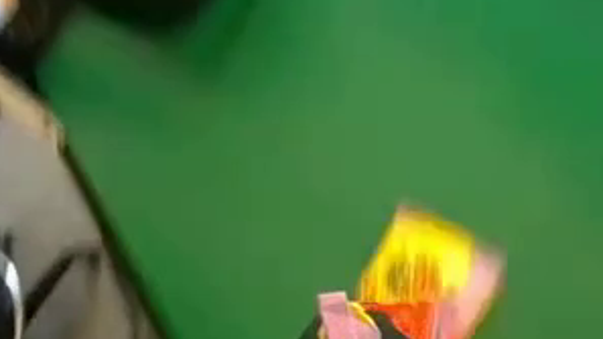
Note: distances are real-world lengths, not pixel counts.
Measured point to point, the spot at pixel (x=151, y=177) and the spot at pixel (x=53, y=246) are 124.5 cm apart.
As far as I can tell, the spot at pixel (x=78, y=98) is 65.4 cm from the camera.
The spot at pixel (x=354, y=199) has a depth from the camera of 46.0 cm.
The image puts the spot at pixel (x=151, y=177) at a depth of 57.2 cm.
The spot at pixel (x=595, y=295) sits 36.3 cm from the camera.
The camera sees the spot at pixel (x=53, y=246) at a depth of 168.9 cm.
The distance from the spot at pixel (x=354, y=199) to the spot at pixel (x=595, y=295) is 16.7 cm.
